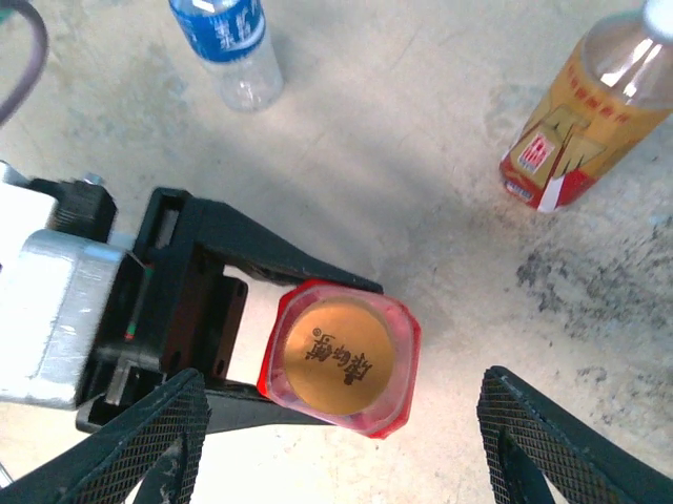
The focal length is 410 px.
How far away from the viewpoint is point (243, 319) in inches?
13.29

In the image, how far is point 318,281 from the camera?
166mm

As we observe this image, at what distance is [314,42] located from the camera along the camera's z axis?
41.3 cm

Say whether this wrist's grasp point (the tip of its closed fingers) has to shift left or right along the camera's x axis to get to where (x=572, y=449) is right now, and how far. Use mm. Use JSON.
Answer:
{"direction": "right", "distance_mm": 33}

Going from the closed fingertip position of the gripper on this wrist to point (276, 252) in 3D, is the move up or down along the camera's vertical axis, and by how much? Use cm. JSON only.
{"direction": "up", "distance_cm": 3.1}

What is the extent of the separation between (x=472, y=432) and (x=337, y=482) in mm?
106

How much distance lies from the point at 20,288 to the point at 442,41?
1.358ft

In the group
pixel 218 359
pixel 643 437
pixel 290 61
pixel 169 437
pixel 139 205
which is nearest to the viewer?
pixel 169 437

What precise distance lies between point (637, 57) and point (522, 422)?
0.725ft

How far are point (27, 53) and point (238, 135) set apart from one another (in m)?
0.263

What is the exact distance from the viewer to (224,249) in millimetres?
163

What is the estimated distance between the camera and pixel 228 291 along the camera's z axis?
200 mm

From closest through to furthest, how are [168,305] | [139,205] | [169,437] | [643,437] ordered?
1. [169,437]
2. [168,305]
3. [643,437]
4. [139,205]

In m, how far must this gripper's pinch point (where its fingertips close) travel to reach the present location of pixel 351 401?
0.013

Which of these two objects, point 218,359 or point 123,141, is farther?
point 123,141

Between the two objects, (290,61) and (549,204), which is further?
(290,61)

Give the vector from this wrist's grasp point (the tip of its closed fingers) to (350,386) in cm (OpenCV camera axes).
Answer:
(0.2, 0.3, 1.1)

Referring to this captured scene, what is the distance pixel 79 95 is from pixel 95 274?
1.340ft

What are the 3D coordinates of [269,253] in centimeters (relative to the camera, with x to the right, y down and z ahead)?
(-2.7, 0.2, 16.4)

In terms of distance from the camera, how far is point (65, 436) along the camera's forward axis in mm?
320

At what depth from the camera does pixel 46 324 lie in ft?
0.314

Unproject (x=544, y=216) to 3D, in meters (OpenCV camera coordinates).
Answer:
(0.174, -0.028, 0.345)

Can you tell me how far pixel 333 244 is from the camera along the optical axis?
350 millimetres

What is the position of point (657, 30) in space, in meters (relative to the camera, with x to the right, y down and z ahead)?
(0.154, -0.105, 0.196)

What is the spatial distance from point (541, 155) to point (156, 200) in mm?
252

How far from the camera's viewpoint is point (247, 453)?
307 millimetres

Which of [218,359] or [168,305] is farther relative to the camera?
[218,359]
